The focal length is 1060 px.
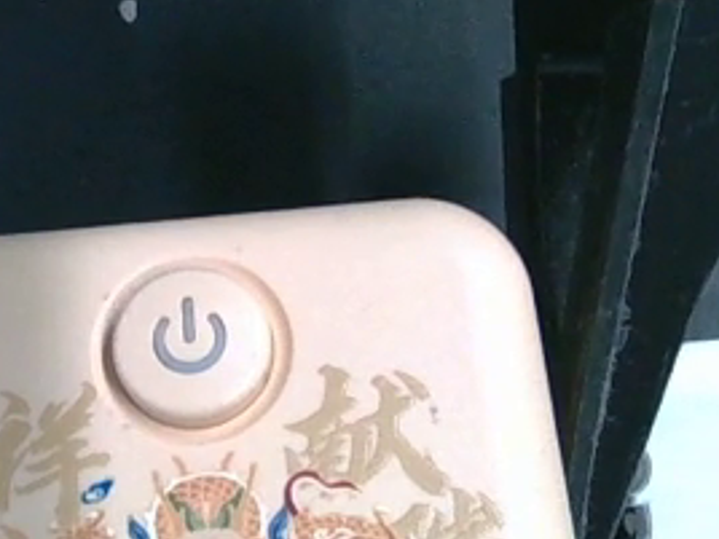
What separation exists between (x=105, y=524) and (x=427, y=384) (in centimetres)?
2.8

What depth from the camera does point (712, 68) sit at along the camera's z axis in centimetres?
9.6

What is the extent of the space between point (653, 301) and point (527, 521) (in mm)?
33

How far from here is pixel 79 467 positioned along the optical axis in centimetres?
8.2

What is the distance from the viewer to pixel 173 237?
0.089m

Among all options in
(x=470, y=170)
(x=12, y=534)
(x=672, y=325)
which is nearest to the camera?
(x=12, y=534)

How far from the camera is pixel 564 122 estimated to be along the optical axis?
131mm

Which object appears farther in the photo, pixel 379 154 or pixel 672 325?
pixel 379 154

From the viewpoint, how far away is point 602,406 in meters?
0.110

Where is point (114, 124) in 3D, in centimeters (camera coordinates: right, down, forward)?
(-4.3, -2.6, 18.3)

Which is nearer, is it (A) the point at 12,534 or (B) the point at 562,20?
(A) the point at 12,534

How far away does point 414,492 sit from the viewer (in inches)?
3.24

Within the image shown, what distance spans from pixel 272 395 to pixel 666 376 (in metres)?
0.046

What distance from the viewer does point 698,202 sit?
0.102m

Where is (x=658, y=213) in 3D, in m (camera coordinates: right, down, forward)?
(0.027, -0.005, 0.102)

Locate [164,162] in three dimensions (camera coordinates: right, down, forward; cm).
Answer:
(-3.4, -1.9, 18.1)

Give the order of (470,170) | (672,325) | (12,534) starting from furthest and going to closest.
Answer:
(470,170) → (672,325) → (12,534)

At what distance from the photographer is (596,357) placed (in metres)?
0.108

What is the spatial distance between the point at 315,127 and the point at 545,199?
6.4 cm

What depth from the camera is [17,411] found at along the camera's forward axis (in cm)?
8.3

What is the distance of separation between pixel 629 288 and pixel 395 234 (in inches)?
1.10
